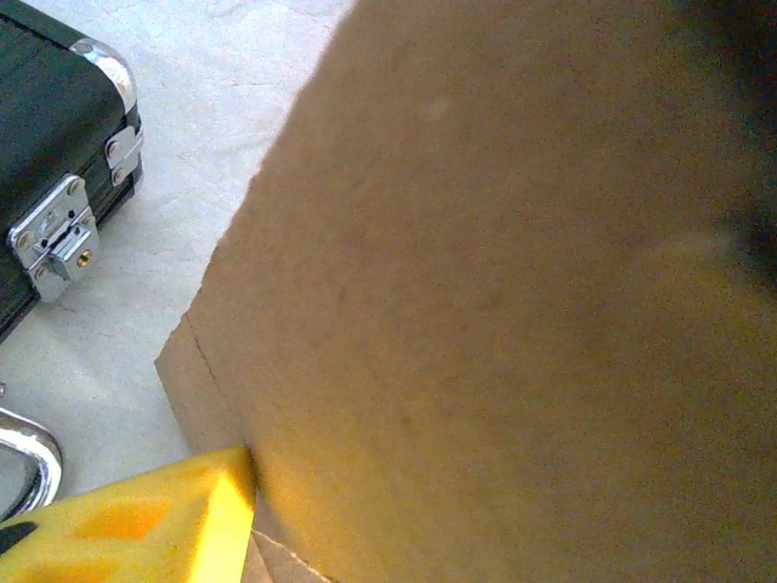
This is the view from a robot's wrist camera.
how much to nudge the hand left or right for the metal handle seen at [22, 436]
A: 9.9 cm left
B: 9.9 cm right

A

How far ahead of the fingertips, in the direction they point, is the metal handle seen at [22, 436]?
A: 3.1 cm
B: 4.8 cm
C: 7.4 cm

A

